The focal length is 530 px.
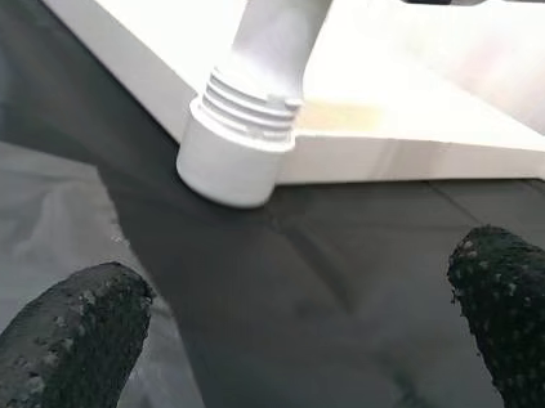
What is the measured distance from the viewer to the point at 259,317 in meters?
0.209

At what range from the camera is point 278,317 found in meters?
0.213

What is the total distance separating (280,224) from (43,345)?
0.215 m

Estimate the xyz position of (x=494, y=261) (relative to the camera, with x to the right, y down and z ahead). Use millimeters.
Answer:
(38, 10, 90)

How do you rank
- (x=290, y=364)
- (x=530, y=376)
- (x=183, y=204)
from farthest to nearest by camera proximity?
(x=183, y=204)
(x=290, y=364)
(x=530, y=376)

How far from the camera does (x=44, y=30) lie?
0.365 meters

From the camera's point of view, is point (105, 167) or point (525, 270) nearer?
point (525, 270)

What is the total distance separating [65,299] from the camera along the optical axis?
0.076 metres

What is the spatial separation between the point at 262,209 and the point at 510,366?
0.686 feet

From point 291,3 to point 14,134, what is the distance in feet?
0.456

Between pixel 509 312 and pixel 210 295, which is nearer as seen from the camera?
pixel 509 312

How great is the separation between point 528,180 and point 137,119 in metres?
0.462

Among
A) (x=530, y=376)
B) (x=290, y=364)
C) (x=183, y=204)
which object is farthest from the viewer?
(x=183, y=204)

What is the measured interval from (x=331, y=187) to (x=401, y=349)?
139 millimetres

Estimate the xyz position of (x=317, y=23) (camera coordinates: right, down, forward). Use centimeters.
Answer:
(2.1, -8.4, 25.2)

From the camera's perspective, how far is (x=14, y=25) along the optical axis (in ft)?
1.159

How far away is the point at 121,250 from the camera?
20.8 centimetres

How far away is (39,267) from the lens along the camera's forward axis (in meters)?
0.176

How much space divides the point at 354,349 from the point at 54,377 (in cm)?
16.7

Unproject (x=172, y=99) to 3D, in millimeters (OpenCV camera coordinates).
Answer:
(-54, -55, 285)

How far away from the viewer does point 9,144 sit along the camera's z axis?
0.233m

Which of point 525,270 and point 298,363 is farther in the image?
point 298,363

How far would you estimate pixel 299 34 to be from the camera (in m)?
0.249
